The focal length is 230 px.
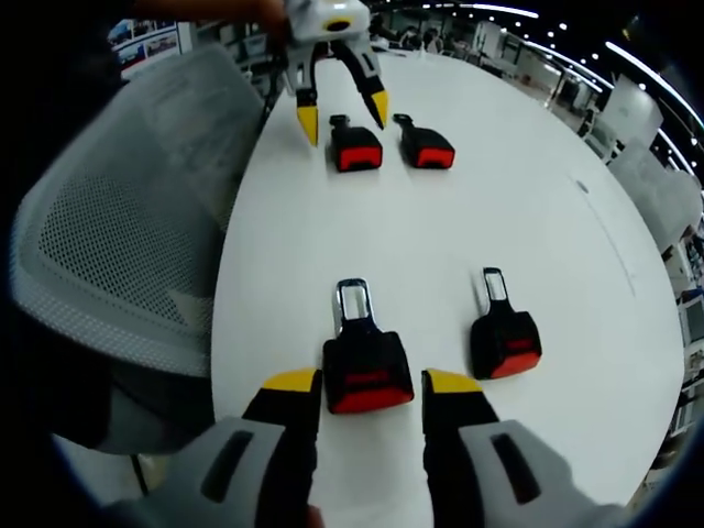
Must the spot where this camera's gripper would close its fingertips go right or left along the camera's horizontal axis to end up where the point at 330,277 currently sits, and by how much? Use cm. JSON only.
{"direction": "left", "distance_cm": 2.5}

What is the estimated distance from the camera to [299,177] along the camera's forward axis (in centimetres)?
23.0

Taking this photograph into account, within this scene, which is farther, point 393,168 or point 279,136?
point 279,136

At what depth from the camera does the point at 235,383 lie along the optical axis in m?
0.132

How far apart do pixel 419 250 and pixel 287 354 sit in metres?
0.130

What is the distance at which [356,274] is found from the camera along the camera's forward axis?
0.577ft

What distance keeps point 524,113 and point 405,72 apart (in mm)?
402

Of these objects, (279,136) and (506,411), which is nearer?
(506,411)

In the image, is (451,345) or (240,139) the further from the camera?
(240,139)

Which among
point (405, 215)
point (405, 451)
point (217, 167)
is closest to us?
point (405, 451)

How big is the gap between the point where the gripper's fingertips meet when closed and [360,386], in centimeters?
1.4

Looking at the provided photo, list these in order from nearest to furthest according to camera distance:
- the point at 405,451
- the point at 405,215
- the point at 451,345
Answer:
1. the point at 405,451
2. the point at 451,345
3. the point at 405,215

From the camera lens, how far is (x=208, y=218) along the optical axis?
20.9cm

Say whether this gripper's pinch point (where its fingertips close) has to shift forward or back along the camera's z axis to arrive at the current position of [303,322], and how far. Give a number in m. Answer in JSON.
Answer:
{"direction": "forward", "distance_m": 0.031}

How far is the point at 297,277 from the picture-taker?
0.173 m

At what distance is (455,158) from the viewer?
264 mm

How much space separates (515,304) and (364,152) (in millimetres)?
201

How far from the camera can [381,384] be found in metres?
0.113

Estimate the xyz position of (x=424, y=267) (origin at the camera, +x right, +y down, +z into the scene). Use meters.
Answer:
(0.052, -0.002, 0.181)

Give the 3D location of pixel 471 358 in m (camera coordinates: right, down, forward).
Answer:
(0.081, 0.063, 0.146)

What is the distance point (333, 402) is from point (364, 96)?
0.282m

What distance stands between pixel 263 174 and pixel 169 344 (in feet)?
0.659

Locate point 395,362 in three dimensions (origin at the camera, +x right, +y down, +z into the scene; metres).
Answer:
(0.020, 0.051, 0.120)

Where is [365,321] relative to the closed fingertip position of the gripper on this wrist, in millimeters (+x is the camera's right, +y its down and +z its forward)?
(0, -29, 19)

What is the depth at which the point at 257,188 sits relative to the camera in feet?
0.728

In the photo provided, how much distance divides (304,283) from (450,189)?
0.181 metres

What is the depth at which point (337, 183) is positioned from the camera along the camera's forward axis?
0.226m
